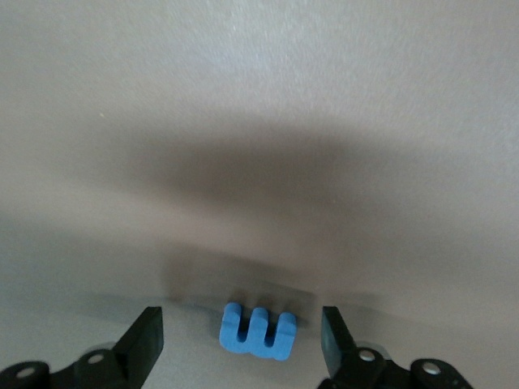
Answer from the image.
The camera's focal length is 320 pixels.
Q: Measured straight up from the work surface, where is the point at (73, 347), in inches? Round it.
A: About 0 in.
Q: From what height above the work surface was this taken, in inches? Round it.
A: About 5 in.
